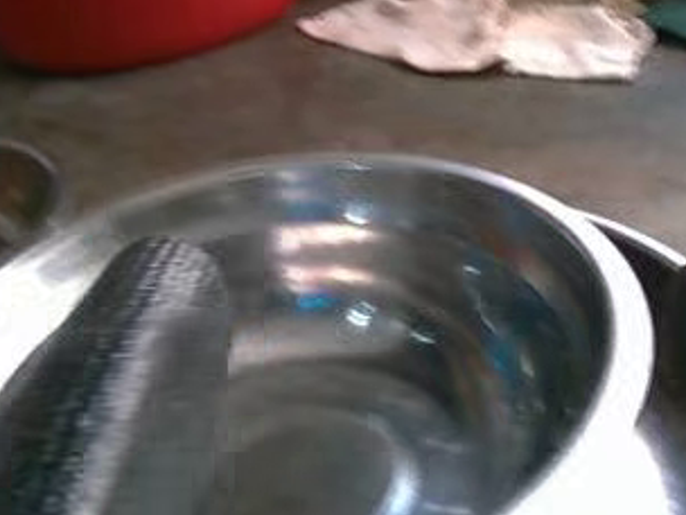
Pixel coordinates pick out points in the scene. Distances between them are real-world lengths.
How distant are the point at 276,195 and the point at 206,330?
0.17 metres

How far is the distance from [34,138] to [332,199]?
0.28 m

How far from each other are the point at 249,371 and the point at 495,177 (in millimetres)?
88

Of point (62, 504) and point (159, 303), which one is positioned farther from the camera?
point (159, 303)

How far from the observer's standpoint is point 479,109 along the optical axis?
42.6cm

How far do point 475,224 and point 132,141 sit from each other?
0.873 feet

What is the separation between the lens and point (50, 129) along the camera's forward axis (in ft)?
1.61

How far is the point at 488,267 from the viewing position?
0.763ft

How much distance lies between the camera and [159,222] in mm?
255

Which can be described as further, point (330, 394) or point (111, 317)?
point (330, 394)

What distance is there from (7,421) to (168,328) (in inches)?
0.63

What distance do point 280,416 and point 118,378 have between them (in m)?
0.18

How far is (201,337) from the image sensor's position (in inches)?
3.34

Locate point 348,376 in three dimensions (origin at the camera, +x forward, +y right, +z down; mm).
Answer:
(254, 2, 32)

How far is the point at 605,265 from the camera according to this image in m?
0.20

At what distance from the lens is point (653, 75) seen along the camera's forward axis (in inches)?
16.96

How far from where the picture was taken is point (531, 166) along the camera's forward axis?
0.37 metres

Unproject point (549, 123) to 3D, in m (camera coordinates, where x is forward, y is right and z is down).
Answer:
(0.402, 0.092, -0.060)

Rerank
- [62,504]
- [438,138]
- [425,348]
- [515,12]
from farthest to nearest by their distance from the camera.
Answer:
[515,12] > [438,138] > [425,348] > [62,504]

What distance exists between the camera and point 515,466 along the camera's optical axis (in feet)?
0.70

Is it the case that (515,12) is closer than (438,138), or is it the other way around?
(438,138)

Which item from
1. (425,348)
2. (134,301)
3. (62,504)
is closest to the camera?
(62,504)

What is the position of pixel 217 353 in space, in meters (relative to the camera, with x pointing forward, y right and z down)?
(0.089, -0.012, 0.009)
